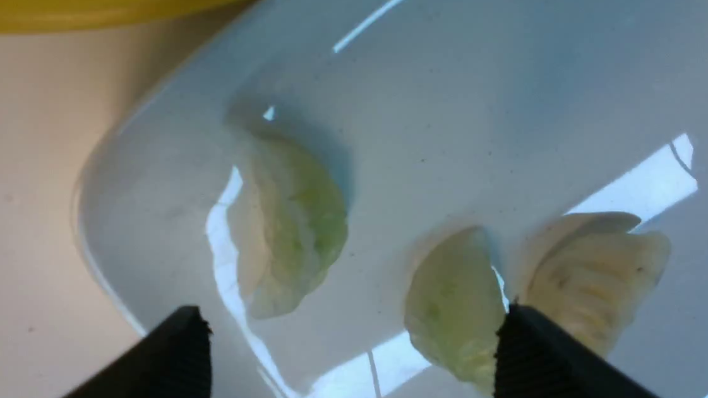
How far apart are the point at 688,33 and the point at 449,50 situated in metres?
0.069

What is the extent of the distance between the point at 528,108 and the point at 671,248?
0.076m

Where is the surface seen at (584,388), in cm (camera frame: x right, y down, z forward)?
(3.3, 2.8, 8.4)

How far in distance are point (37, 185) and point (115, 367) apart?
87 mm

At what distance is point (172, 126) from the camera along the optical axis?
13.6cm

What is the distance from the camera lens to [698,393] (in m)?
0.224

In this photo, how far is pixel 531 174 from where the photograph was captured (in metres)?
0.172

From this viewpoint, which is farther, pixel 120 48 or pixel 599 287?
pixel 599 287

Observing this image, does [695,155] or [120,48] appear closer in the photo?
[120,48]

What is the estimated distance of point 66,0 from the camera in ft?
0.388

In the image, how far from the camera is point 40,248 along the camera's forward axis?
16.0cm

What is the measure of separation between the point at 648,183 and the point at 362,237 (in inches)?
3.61

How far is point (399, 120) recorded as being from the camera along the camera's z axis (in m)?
0.157

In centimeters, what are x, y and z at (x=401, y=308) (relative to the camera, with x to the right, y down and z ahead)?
(1.5, 3.5, 18.3)

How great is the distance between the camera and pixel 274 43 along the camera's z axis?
134 mm

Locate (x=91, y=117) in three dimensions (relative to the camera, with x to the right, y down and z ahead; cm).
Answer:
(-6.8, -2.1, 14.8)

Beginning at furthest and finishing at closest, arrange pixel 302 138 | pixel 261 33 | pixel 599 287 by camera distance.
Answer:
pixel 599 287 > pixel 302 138 > pixel 261 33

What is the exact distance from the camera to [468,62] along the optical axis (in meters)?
0.154

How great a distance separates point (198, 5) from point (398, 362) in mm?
128

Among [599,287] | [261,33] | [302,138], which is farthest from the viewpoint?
[599,287]

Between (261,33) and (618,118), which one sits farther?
(618,118)

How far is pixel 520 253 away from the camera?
0.182m

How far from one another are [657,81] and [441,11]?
0.227 feet
